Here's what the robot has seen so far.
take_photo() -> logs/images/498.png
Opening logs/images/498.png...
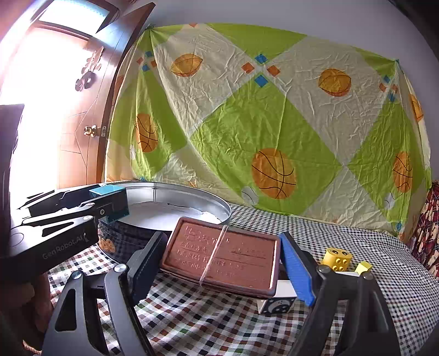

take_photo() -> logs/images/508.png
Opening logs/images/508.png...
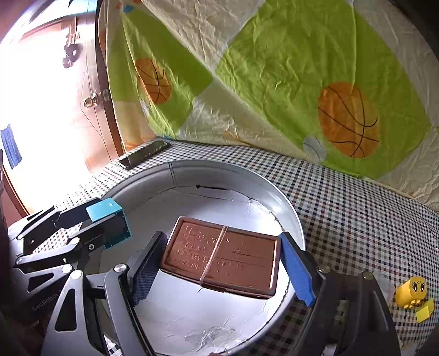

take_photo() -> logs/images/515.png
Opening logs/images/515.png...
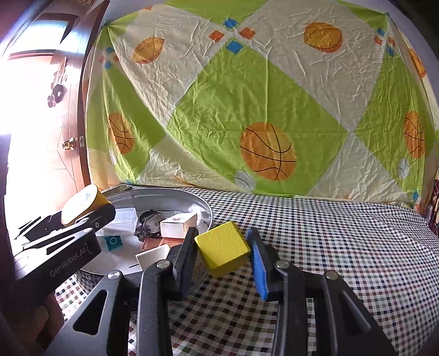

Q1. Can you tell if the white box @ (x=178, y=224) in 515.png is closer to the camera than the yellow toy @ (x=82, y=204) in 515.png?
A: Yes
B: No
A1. B

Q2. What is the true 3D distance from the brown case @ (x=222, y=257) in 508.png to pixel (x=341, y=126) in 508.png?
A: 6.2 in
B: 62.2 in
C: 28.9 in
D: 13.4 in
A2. D

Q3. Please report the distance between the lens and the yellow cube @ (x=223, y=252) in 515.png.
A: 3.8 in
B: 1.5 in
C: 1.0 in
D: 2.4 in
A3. A

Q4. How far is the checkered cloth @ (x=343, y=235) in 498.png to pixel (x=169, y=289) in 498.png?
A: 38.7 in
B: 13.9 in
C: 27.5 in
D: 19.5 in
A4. D

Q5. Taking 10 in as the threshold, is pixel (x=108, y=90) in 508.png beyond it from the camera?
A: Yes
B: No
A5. A

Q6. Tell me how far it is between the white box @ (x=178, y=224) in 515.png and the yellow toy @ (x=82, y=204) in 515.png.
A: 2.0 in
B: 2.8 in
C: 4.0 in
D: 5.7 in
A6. D

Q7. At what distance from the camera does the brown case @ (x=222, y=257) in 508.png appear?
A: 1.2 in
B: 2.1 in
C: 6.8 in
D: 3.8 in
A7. D

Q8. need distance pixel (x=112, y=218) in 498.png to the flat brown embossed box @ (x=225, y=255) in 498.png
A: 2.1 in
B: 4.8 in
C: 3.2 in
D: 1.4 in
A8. B

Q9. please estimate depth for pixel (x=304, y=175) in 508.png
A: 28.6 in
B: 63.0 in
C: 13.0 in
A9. C

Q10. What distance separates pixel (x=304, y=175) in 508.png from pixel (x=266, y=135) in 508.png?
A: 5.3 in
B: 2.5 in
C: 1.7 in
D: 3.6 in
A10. A

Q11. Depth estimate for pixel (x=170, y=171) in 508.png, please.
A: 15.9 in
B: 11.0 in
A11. B

